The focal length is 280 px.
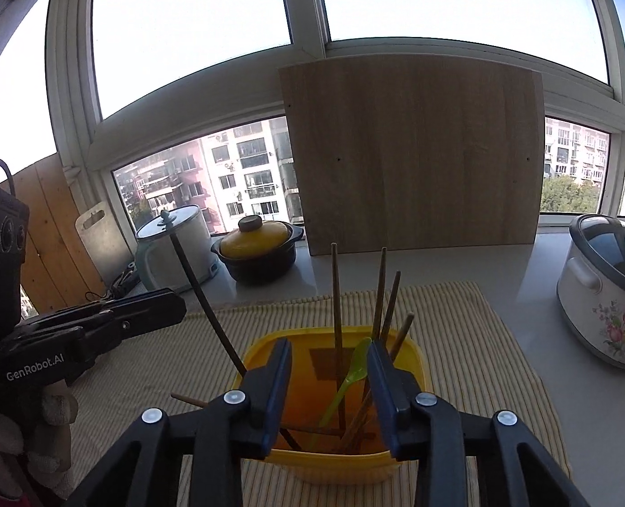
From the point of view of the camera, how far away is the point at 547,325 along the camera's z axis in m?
0.316

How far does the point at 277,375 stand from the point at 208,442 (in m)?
0.039

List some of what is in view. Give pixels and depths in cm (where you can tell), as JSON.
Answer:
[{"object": "green spoon", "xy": [350, 378]}, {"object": "black chopstick", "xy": [204, 301]}, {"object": "yellow container", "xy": [336, 460], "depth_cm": 12.9}, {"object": "brown chopstick", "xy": [187, 399]}]

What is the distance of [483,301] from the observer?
1.291 ft

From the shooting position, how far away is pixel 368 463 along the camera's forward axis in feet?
0.409

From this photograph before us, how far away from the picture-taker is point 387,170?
51.0cm

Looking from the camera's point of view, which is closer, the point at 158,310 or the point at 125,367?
the point at 158,310

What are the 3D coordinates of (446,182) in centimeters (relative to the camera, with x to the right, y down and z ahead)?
(26.6, -14.6, 49.9)

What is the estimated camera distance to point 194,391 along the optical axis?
0.340m

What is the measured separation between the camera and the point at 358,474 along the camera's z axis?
0.541ft

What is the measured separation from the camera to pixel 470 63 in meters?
0.375

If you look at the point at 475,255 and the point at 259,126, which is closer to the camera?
the point at 475,255

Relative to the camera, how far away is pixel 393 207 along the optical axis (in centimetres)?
54.3

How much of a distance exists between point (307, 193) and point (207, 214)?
0.336 metres

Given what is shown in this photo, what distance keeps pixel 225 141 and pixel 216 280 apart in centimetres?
33.9

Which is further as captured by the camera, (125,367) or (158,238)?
(158,238)

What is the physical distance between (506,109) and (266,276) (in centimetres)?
59.7

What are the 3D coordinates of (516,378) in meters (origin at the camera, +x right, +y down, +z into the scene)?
(0.266, 0.158, 0.262)
